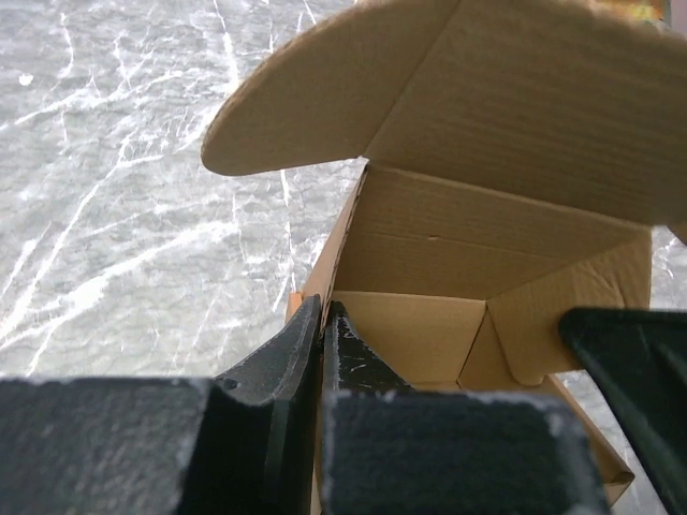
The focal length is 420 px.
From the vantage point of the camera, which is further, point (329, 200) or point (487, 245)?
point (329, 200)

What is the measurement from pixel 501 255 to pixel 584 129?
7.8cm

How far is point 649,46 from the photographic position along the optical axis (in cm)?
7.5

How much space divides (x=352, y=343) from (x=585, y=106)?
75mm

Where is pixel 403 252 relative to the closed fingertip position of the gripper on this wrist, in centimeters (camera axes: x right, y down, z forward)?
(3.0, -2.1, 1.9)

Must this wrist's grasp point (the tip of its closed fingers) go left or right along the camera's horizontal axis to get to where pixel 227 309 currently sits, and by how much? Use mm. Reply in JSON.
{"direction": "left", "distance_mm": 60}

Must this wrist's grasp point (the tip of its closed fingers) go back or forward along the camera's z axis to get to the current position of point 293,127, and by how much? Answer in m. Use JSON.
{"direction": "back", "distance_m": 0.051}

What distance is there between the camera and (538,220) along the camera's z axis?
5.58 inches

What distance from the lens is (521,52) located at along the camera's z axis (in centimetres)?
7.9

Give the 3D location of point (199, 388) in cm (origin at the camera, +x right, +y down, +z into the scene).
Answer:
(-1.2, 1.1, 3.5)

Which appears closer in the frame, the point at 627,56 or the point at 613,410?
the point at 627,56

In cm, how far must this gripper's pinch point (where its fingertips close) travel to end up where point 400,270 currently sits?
4.9

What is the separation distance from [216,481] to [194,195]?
10.29 inches

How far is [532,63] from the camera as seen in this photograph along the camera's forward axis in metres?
0.082

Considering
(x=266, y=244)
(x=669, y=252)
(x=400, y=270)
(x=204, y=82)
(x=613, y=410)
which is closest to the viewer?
(x=613, y=410)

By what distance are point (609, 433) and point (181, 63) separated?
0.418 meters

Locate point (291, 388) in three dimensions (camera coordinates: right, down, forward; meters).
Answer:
(-0.009, 0.023, 0.074)

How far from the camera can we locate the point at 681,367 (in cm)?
12.6

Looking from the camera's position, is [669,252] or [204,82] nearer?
[204,82]

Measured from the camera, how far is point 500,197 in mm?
131

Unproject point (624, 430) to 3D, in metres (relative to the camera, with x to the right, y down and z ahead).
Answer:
(0.091, 0.055, 0.134)

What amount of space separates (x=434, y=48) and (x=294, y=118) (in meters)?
0.034

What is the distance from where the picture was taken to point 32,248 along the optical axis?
23.0 centimetres

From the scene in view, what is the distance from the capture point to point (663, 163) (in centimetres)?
10.7

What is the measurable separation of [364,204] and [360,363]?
0.065 meters

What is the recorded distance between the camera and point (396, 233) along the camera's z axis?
0.155 meters

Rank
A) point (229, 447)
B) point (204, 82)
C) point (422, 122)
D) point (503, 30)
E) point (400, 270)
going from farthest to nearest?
point (204, 82), point (400, 270), point (422, 122), point (503, 30), point (229, 447)
